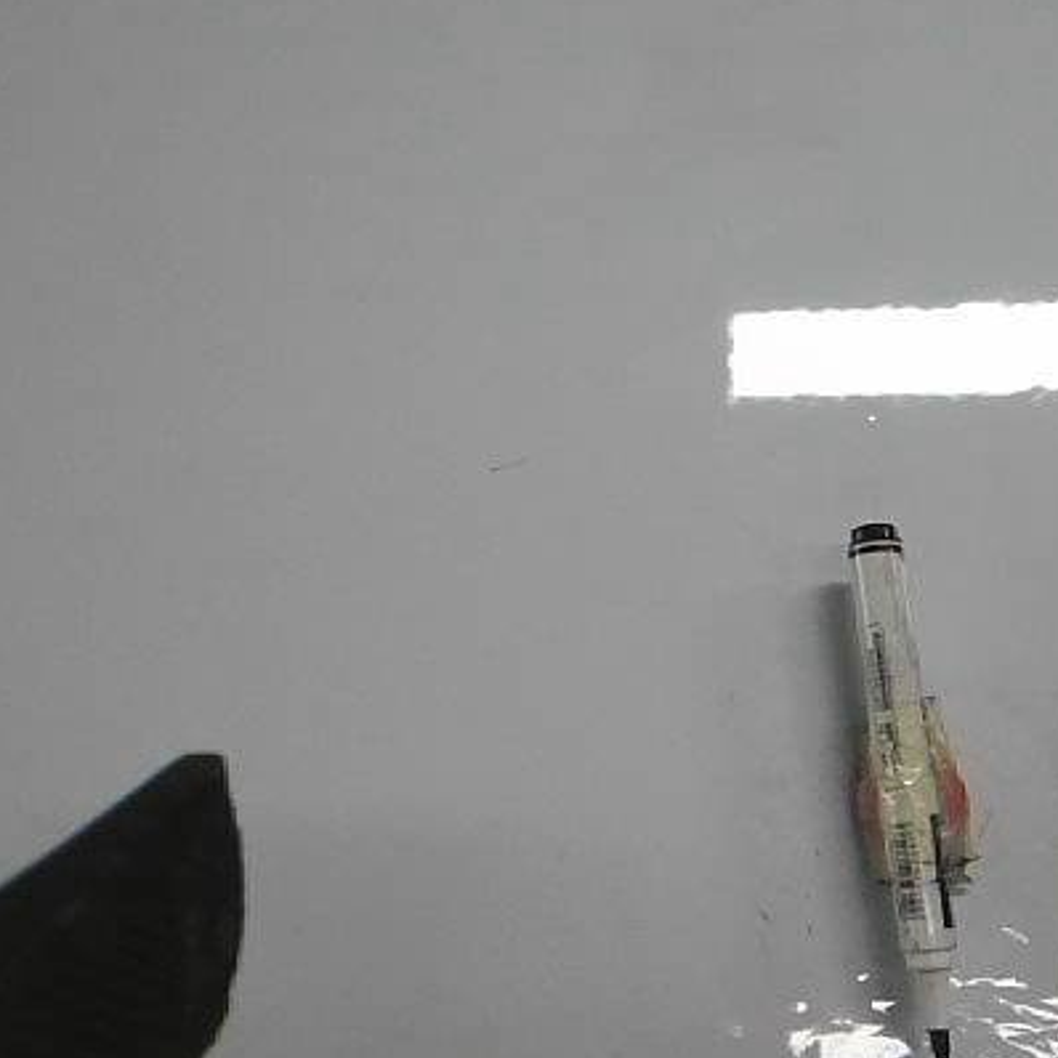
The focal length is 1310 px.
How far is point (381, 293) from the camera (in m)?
0.42
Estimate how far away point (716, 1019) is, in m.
0.35
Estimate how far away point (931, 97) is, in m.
0.44
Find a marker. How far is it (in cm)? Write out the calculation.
Pixel: (907, 780)
Opposite edges: (863, 524), (945, 977)
Apparent size = √((945 − 863)² + (977 − 524)²) = 460 px
Physical size ≈ 11.9 cm
Distance from the camera = focal length × physical size ÷ apparent size = 1310 × 11.9 ÷ 460 = 33.9 cm
